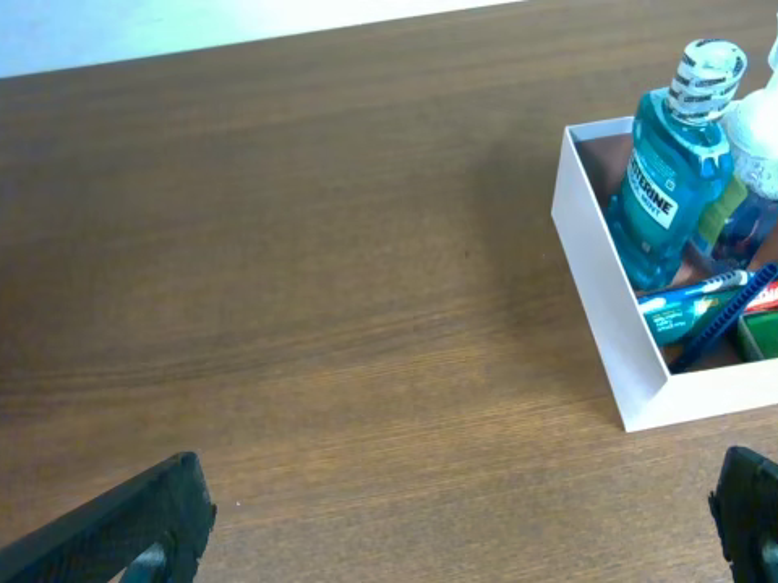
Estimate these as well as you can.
- displacement to the mouthwash bottle located at (679, 167), fingertip origin, gripper axes
(in cm) Leave out the unit. Use signs: + is right and down and forward.
= 12.1, -0.5, 22.7
- Are the gripper fingertips closer than 70 centimeters to the toothpaste tube located at (676, 318)? Reply YES or NO.
= YES
